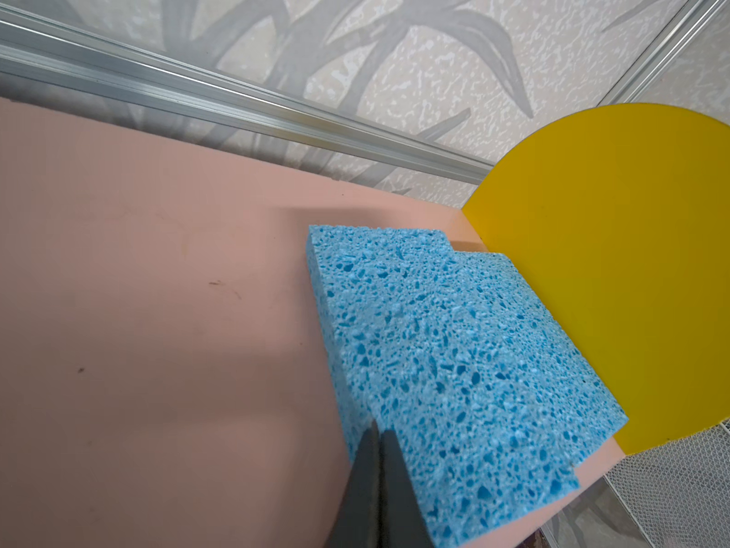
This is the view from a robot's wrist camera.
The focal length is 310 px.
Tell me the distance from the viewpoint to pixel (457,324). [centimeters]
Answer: Approx. 14.1 centimeters.
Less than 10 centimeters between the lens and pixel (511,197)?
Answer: No.
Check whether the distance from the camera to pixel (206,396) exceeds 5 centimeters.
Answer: Yes.
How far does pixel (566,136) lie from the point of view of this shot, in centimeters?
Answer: Approx. 20.2 centimeters.
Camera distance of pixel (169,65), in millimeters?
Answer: Approx. 249 millimeters.
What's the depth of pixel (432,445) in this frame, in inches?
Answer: Approx. 3.9 inches.
